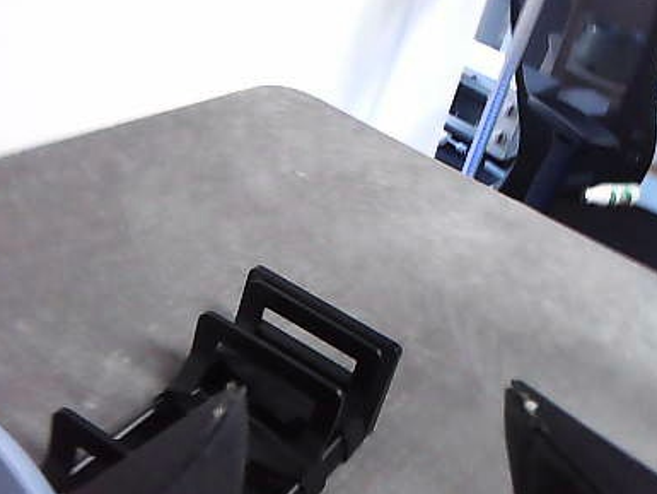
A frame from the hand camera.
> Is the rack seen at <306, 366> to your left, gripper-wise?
Yes
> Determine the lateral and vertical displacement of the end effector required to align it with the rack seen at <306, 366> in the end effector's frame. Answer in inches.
left: 1.8, then down: 6.9
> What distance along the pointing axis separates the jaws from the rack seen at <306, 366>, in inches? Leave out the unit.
13.3
